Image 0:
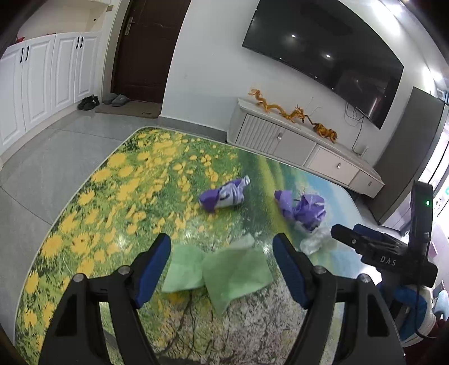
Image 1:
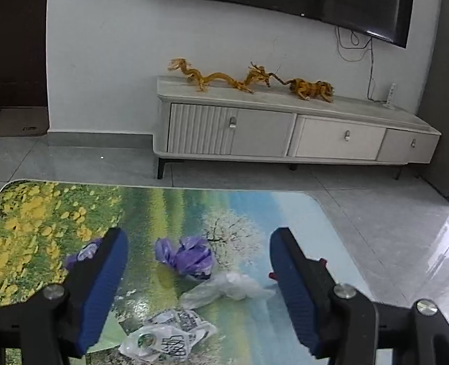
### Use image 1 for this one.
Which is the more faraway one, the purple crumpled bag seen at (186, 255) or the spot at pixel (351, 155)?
The spot at pixel (351, 155), by depth.

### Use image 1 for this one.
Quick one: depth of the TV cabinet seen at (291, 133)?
I'd say 140 centimeters.

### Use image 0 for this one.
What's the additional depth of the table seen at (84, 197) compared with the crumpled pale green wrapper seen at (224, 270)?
Close to 6 centimeters.

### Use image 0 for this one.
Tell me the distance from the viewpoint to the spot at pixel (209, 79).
Somewhere near 113 centimeters.

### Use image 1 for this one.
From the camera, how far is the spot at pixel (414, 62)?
Approximately 166 centimeters.

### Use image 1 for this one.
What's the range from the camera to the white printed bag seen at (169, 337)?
Depth: 24 centimeters.

